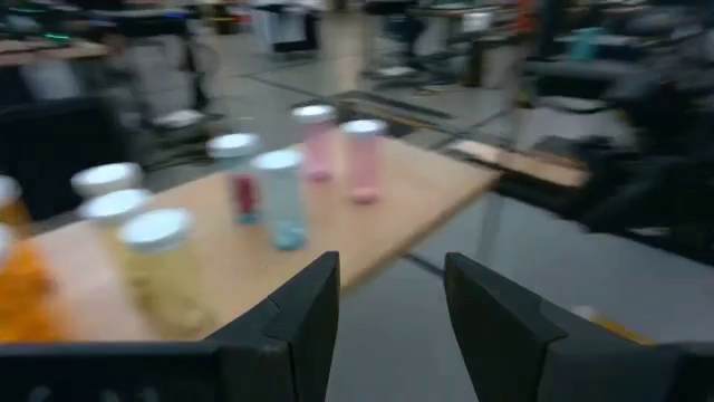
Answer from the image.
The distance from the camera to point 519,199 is 56.5 centimeters.
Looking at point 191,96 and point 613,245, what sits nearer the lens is point 613,245.
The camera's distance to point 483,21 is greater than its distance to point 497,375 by 429.6 centimeters.
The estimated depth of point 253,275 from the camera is 22.4 centimeters.
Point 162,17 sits 276.5 centimeters from the camera.
